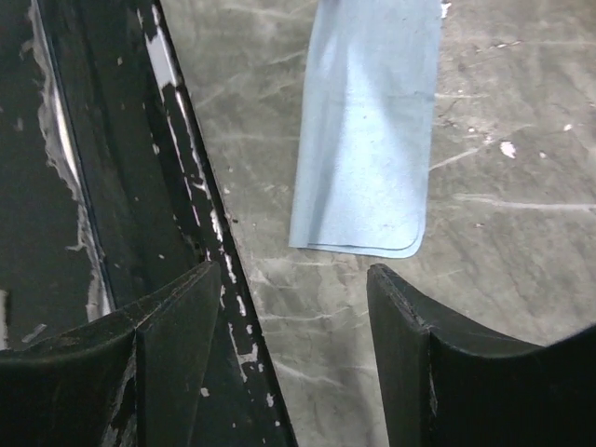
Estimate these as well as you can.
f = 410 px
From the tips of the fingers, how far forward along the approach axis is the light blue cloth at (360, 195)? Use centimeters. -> Around 4.8 cm
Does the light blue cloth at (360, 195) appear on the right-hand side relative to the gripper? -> Yep
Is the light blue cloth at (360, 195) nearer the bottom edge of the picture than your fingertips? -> Nope
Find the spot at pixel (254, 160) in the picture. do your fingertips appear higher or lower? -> Lower
